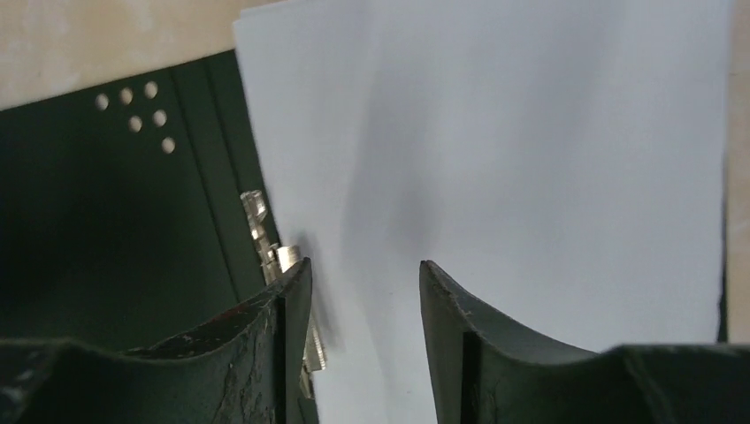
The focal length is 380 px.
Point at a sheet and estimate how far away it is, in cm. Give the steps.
Position in the image: (491, 136)
Opposite edges: (275, 212), (721, 212)
Apparent size = 721 − 275 = 446 px
Physical size ≈ 22.1 cm
Depth = focal length × physical size ÷ apparent size = 380 × 22.1 ÷ 446 = 18.8 cm
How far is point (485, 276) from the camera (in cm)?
20.1
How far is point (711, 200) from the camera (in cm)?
17.9
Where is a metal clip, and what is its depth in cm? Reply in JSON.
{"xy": [282, 256], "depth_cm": 21.1}
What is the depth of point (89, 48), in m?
0.200
